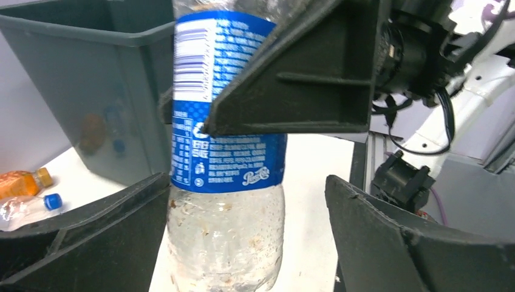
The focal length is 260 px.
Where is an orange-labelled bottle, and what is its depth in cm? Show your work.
Pixel: (20, 182)
Endpoints: (24, 171), (27, 195)
Size in the image = sqrt((27 - 24)**2 + (195 - 171)**2) = 24 px
Physical size ~ 5.0 cm
Distance = focal length * physical size / size in the image = 260 * 5.0 / 24 = 54.2 cm
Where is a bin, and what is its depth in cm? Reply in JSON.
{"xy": [92, 45], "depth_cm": 34.3}
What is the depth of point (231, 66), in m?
0.11
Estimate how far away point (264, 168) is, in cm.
12.4
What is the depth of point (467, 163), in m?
0.67
